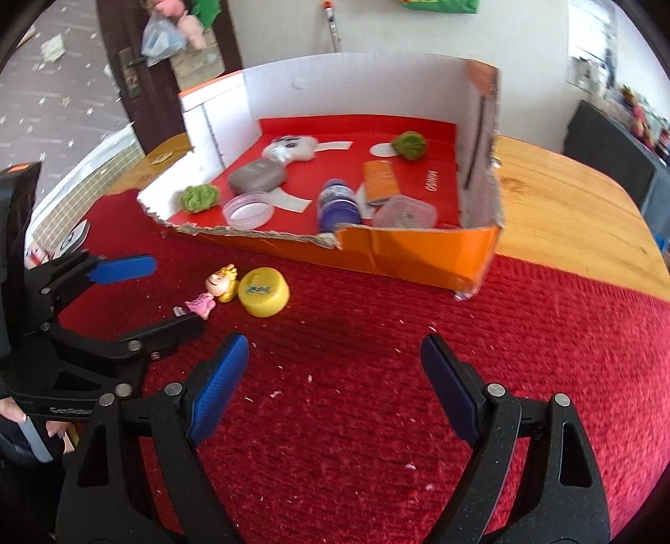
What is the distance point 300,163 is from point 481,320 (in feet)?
0.700

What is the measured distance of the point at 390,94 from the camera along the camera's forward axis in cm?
21.2

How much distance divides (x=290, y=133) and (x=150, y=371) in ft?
0.960

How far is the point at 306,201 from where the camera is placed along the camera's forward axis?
19.9cm

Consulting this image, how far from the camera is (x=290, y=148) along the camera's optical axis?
0.773 ft

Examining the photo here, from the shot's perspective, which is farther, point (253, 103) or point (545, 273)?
point (253, 103)

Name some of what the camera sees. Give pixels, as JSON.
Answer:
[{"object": "wooden tabletop", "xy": [565, 200]}]

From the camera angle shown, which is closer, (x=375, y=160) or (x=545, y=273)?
(x=545, y=273)

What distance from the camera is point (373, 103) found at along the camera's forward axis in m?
0.226

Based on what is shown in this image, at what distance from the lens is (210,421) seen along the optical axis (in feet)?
0.219

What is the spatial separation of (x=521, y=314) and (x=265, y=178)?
22.0 cm

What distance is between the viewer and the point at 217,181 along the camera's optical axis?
0.808 ft

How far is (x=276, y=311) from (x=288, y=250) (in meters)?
0.038

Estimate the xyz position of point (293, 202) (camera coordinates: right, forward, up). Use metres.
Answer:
(-0.033, 0.201, 0.062)

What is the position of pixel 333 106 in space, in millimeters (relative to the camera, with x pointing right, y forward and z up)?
(-1, 241, 192)

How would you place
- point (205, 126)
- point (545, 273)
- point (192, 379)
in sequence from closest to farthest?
point (192, 379) → point (545, 273) → point (205, 126)

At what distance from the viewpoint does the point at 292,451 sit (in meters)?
0.104

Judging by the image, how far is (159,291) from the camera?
173 mm
